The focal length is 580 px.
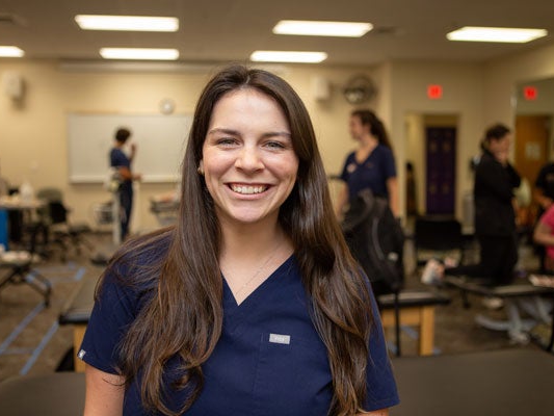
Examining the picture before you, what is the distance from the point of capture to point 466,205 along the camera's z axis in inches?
385

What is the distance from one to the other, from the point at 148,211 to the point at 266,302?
915cm

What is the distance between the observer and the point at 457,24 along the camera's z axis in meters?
6.92

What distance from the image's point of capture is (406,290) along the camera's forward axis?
126 inches

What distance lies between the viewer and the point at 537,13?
635 cm

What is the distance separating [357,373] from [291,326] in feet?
0.51

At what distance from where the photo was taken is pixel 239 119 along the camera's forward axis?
3.54 feet

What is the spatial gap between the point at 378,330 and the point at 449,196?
483 inches

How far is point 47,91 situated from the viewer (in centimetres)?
949

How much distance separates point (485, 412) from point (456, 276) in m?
2.91

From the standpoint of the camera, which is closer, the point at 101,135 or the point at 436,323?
the point at 436,323

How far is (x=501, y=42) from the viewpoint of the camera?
800 cm

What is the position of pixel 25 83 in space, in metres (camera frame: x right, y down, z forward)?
(-4.08, -2.02, 9.42)

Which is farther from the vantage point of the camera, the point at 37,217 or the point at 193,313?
the point at 37,217

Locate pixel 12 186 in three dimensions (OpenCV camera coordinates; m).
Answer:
(-4.29, -0.35, 9.43)

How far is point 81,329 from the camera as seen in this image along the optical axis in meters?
2.59

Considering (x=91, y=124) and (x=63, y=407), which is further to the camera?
(x=91, y=124)

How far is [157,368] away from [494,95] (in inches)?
375

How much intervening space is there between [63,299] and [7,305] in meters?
0.48

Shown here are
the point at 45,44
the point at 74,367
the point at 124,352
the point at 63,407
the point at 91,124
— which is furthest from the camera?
the point at 91,124

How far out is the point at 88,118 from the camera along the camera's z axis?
9.62 metres

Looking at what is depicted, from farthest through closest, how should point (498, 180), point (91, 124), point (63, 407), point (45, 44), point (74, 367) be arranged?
point (91, 124)
point (45, 44)
point (498, 180)
point (74, 367)
point (63, 407)

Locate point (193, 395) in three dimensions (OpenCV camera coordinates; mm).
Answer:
(-151, 340, 1049)
